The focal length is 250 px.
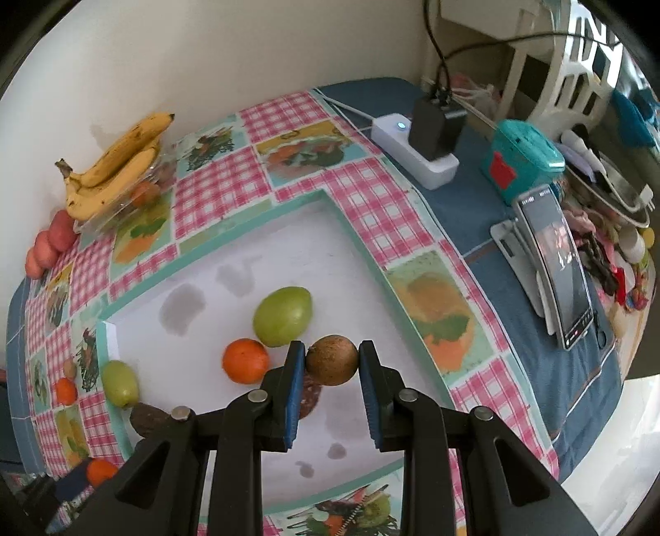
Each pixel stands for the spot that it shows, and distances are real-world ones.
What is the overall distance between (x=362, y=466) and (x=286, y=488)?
2.63 inches

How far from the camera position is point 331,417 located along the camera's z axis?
17.8 centimetres

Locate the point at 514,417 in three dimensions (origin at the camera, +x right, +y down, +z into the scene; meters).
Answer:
(0.167, 0.120, 0.158)

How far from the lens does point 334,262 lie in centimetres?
22.5

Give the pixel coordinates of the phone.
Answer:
(556, 263)

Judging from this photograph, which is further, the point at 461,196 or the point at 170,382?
the point at 461,196

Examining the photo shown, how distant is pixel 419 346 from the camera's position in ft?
0.57

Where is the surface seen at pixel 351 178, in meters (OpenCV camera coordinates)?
(0.024, -0.113, 0.255)

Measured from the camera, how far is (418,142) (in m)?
0.23

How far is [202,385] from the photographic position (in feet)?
0.63

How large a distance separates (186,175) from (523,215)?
0.42 m

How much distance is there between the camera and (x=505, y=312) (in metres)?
0.20

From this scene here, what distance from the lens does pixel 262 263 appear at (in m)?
0.23

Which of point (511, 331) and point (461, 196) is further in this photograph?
point (461, 196)

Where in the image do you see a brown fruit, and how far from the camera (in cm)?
(332, 360), 11.4 cm

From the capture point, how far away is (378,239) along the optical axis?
9.25 inches

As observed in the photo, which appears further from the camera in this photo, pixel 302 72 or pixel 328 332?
pixel 302 72

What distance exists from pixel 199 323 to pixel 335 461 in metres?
0.17

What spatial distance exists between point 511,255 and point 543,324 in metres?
0.08
